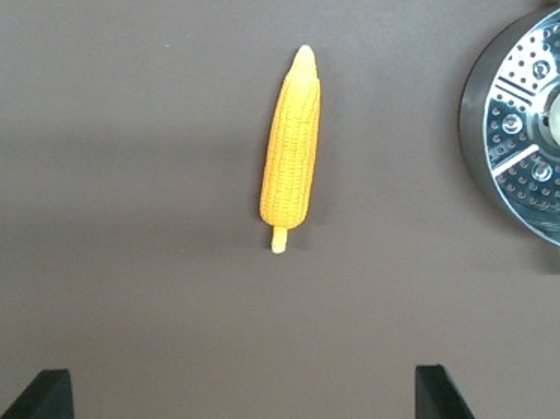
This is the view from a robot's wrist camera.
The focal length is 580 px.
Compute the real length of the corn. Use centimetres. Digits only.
21.5
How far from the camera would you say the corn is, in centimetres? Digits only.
56.3
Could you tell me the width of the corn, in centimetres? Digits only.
4.6
